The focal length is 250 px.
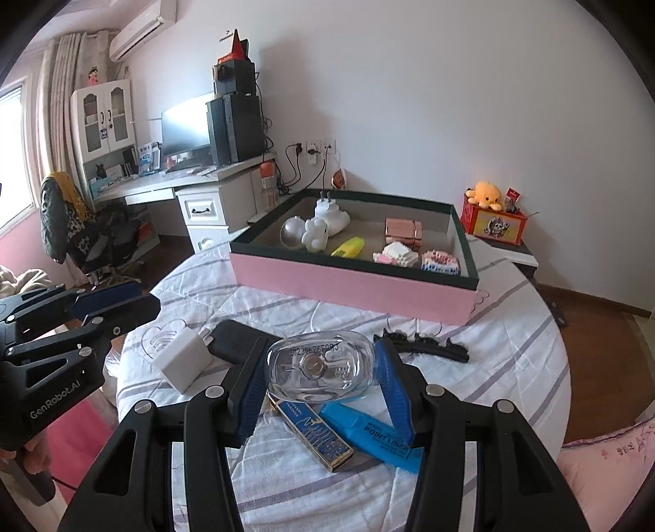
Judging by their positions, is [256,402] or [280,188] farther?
[280,188]

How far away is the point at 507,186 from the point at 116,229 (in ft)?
8.390

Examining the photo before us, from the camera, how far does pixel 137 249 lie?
182.2 centimetres

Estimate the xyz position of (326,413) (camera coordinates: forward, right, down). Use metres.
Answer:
(0.159, 0.002, 0.092)

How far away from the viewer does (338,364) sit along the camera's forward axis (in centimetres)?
10.0

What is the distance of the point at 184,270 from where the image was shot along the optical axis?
1.102 feet

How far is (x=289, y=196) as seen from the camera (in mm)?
1371

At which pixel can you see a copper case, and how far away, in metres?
(403, 231), 0.323 metres

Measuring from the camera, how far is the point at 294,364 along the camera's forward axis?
9.9 centimetres

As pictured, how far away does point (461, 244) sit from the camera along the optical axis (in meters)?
0.286

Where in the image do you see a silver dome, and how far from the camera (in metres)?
(293, 233), 0.337 metres

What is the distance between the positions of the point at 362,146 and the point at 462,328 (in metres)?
1.204

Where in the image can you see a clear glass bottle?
(319, 366)

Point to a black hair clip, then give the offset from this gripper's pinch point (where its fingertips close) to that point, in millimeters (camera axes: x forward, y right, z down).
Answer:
[426, 346], offset (76, 90, 21)

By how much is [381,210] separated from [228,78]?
1.119 meters

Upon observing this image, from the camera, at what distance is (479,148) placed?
966mm

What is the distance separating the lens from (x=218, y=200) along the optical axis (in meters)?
0.988

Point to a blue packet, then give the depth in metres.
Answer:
[377,440], 0.138 metres

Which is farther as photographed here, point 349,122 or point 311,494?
point 349,122

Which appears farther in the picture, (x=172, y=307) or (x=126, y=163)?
(x=126, y=163)

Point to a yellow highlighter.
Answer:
(348, 248)

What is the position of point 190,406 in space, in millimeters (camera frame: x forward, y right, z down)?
(64, -41, 39)

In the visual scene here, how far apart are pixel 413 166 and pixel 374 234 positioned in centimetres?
99.4
